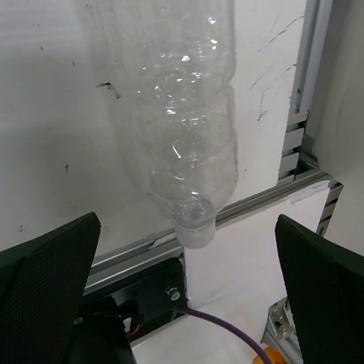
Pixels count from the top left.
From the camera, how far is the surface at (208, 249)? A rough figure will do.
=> approx. 0.30 meters
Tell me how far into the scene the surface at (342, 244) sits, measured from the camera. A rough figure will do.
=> approx. 0.38 meters
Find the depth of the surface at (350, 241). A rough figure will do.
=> approx. 0.37 meters
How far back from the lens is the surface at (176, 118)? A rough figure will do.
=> approx. 0.20 meters
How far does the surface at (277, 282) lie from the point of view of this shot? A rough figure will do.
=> approx. 0.42 meters
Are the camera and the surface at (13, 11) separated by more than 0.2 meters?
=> no
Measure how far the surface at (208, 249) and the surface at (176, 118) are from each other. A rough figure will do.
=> approx. 0.15 meters
